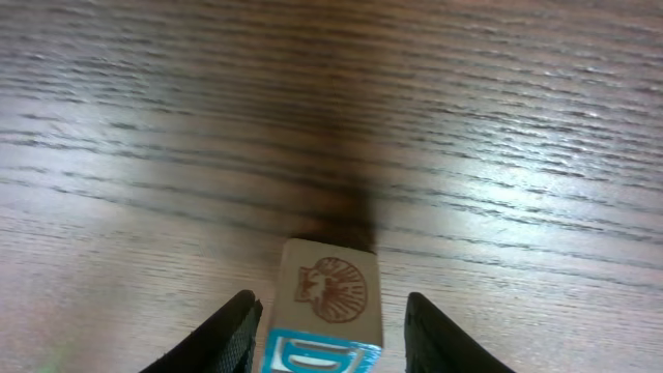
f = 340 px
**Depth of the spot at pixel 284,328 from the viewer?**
Somewhere near 8.3 cm.

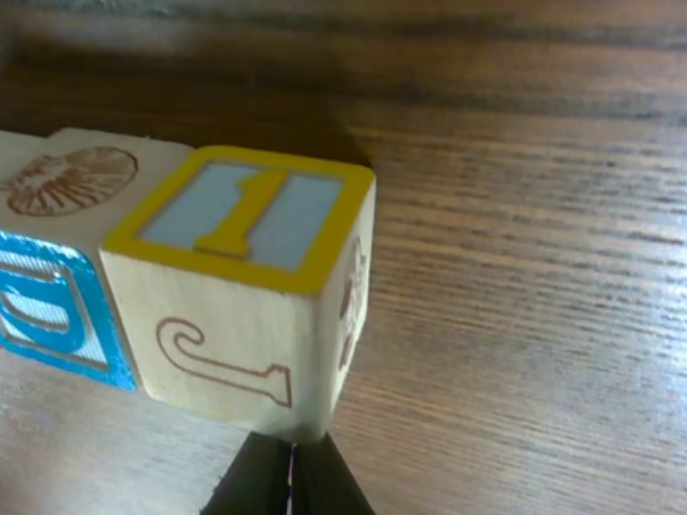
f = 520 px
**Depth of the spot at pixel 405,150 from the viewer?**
Somewhere near 7.6 cm.

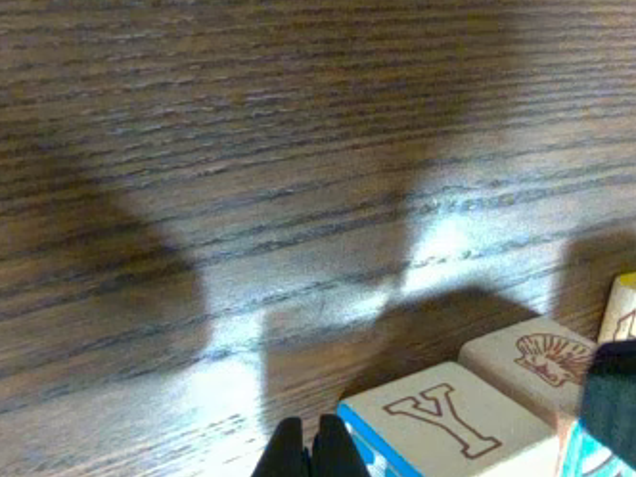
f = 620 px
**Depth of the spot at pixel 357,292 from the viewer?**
Somewhere near 11.8 cm.

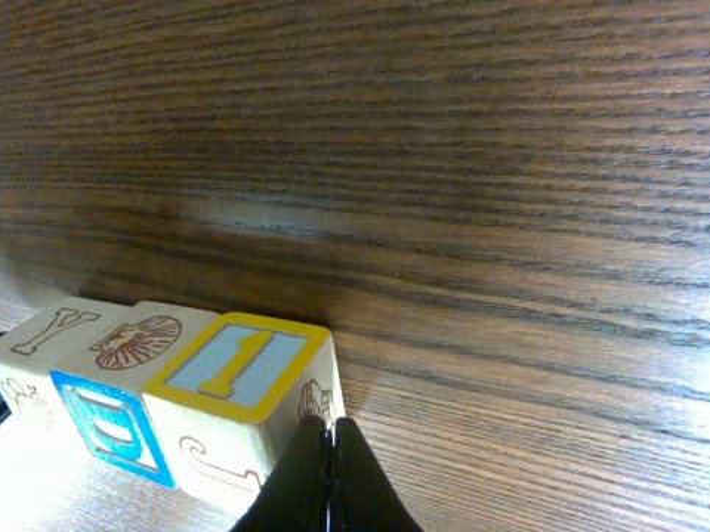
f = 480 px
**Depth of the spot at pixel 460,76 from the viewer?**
Somewhere near 7.4 cm.

